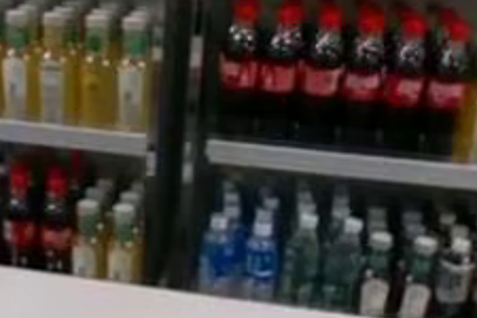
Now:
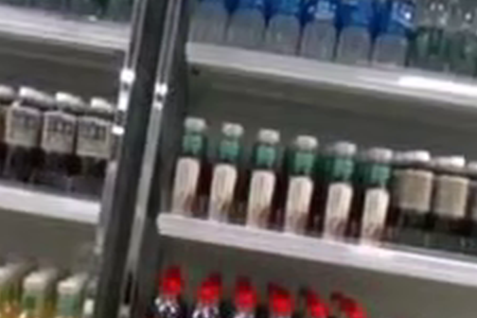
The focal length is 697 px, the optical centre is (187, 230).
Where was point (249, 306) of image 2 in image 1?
[334, 26]
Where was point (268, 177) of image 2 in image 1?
out of view
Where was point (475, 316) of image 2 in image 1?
out of view
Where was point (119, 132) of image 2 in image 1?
out of view
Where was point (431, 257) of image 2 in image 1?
out of view
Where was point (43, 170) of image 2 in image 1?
out of view
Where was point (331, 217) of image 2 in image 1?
out of view
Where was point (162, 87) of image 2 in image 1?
out of view
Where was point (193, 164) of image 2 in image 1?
out of view
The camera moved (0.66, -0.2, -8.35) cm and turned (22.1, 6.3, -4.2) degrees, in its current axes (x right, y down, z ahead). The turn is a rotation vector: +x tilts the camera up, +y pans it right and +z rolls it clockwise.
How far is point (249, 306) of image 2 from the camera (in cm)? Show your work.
In image 1: (334, 26)
Lens distortion: small
Without the rotation = (334, 26) rotated by (-22.1, -6.3, 4.2) degrees = (255, 310)
Parallax in x = 255 - 249 = 6 px, too small to triangulate
Depth by eye: about 133.8 cm
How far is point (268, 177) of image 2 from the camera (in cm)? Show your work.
In image 1: out of view, so can't triangulate
Depth by eye: about 135.3 cm
